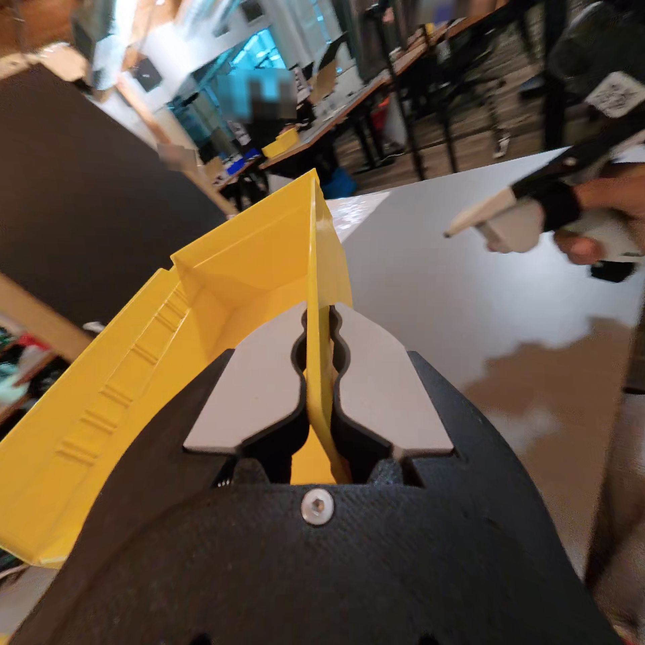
The range from the camera to the grey table at 454,296 is 37.6 cm.
Measured from the camera, the yellow bin at 244,265 is 33.3 cm away.
In camera coordinates, the spot at pixel 125,392 has a depth of 22.8 cm.
In the depth comparison of the spot at pixel 535,126 and the spot at pixel 124,297, the closer one is the spot at pixel 124,297.
Measured in 3D, the distance from the yellow bin at 244,265 to the spot at pixel 535,126 is 271.6 cm.
The photo places the spot at pixel 15,206 at a depth of 37.9 cm.
